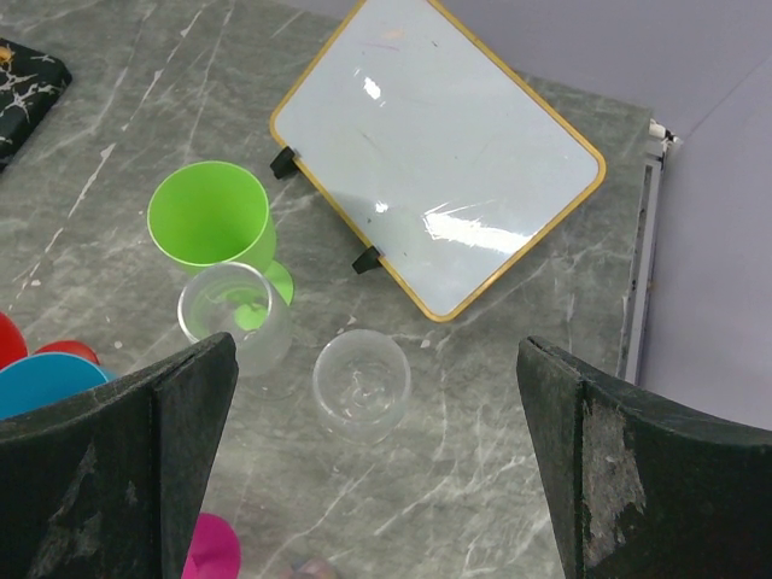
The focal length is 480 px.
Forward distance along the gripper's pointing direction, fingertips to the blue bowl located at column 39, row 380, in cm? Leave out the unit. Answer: 6.4
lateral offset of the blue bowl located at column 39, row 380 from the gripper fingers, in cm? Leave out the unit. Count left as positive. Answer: 22.8
